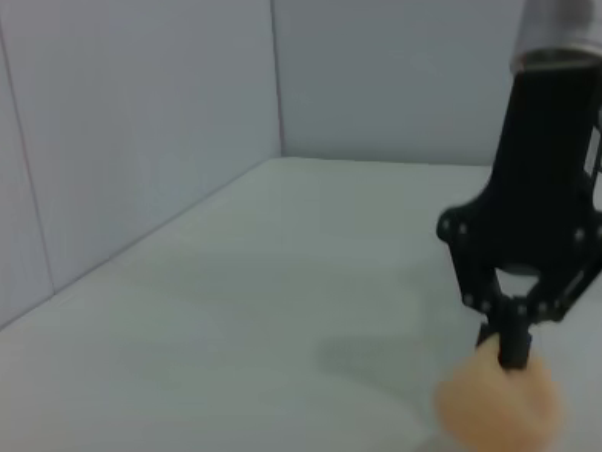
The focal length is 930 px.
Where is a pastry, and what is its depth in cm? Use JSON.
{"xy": [498, 411], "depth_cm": 42.8}
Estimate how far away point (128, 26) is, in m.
0.701
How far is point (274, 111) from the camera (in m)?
0.943
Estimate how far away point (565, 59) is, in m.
0.414
